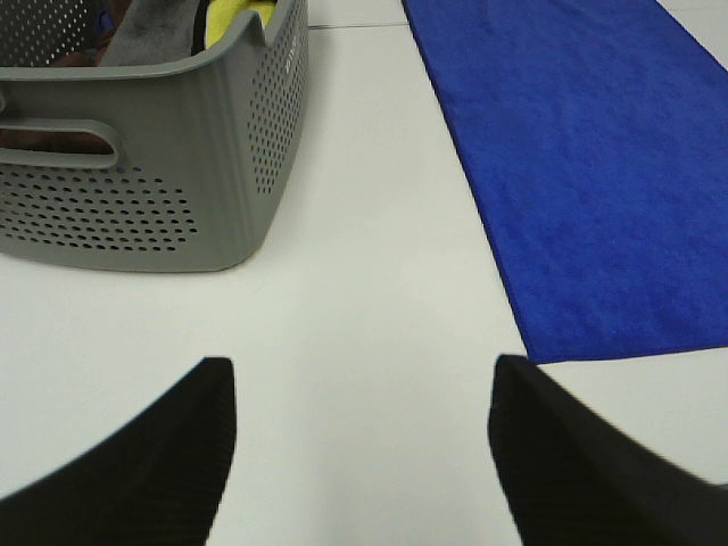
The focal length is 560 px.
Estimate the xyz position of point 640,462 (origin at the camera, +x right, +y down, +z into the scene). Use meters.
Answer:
(0.039, 0.030, 0.078)

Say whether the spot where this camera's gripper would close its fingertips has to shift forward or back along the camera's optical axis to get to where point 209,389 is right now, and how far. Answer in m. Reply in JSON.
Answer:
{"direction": "back", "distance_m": 0.021}

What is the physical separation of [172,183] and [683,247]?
406 millimetres

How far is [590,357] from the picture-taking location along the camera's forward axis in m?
0.405

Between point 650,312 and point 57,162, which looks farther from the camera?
point 650,312

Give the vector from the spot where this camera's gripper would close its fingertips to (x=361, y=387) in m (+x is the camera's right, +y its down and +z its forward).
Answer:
(0.000, 0.065, 0.269)

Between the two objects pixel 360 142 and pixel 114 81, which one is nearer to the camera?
pixel 114 81

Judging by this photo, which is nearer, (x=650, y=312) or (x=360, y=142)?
(x=650, y=312)

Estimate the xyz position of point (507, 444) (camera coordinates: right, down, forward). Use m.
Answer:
(0.028, 0.038, 0.109)

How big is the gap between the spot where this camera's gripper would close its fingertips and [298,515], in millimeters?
254

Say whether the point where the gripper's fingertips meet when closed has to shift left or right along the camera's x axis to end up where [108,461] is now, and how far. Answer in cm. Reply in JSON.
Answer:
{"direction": "left", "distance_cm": 3.5}

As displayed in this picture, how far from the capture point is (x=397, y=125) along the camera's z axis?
0.573 m

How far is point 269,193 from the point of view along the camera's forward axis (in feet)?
1.534

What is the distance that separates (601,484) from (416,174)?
1.529 ft

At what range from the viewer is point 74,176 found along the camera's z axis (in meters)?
0.370

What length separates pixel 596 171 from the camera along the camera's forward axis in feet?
1.731

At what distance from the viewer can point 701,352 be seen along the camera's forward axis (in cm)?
41.0

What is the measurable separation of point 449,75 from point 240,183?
12.83 inches

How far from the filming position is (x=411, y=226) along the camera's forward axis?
48.5cm

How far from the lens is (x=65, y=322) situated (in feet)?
1.395

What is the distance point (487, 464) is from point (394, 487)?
61 millimetres

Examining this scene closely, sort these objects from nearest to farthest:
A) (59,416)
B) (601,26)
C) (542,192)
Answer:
(59,416), (542,192), (601,26)

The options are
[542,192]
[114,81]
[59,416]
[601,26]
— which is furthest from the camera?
[601,26]

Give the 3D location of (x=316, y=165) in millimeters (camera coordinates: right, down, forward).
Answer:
(-43, -79, 536)

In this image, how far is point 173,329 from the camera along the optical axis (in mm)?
420

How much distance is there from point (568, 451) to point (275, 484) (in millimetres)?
301

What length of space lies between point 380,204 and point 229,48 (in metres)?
0.210
